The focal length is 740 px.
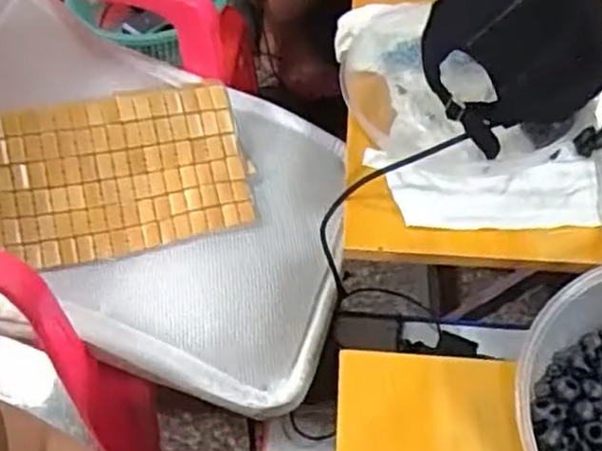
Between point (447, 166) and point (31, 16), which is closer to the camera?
point (447, 166)

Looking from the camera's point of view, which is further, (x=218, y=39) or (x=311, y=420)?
(x=218, y=39)

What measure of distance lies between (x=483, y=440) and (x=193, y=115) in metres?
0.531

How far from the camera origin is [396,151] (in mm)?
711

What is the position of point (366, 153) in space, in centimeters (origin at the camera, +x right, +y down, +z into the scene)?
(6.2, -6.9, 71.1)

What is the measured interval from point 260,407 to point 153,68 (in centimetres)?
47.5

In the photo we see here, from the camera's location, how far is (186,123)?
880 millimetres

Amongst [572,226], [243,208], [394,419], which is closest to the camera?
[394,419]

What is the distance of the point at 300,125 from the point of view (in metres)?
0.954

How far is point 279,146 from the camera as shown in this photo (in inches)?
37.55

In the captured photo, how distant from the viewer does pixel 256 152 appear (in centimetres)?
95.5

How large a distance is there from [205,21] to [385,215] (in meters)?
0.545

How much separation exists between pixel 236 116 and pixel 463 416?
55.0 centimetres

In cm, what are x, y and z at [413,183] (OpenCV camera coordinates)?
(10.2, -3.8, 68.4)

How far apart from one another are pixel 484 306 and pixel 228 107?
1.421 ft

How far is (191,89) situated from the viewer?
90.3 centimetres

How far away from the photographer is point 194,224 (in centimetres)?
84.6

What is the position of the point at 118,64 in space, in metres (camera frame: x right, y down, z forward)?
(-0.242, -0.212, 0.971)

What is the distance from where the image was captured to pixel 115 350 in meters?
0.740

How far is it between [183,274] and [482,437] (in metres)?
0.410

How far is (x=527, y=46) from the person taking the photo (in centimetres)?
60.5

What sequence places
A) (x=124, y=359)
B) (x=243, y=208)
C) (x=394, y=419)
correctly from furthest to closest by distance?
(x=243, y=208) > (x=124, y=359) > (x=394, y=419)

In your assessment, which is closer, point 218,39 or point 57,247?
point 57,247
